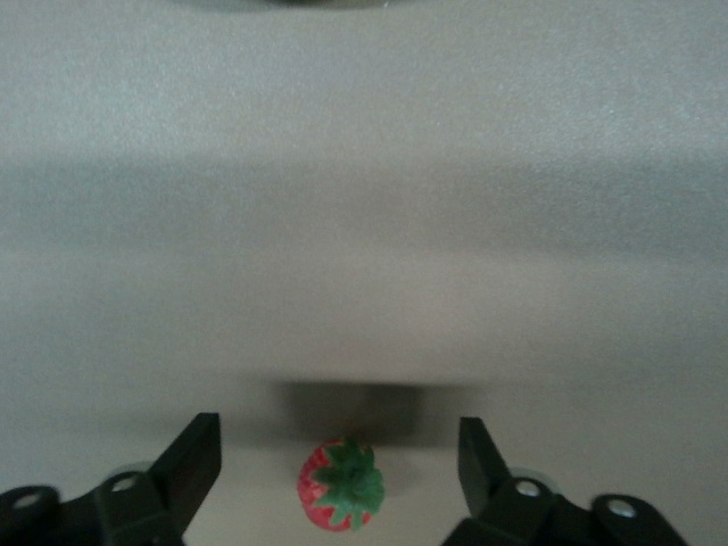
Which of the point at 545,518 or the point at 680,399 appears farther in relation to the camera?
the point at 680,399

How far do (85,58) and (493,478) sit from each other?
0.180 meters

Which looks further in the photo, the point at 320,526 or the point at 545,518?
the point at 320,526

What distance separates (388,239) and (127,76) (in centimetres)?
10.2

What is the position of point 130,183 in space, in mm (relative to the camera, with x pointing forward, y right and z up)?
(155, -84, 33)

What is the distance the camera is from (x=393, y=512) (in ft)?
0.604

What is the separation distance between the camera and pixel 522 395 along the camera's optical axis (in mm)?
163

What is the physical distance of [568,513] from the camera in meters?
0.105

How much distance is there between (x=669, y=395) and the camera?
0.158 m

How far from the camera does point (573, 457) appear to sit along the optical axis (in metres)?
0.169

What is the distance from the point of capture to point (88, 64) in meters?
0.145

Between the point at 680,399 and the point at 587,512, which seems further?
the point at 680,399

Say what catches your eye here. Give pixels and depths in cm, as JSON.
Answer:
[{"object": "strawberry", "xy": [340, 487], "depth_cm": 15.7}]

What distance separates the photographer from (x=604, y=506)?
99mm

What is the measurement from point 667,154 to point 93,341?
0.215m

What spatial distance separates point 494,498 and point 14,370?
19.2cm

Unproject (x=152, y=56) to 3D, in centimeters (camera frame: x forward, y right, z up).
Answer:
(14.2, -7.0, 7.2)

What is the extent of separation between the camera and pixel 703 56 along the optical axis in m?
0.129
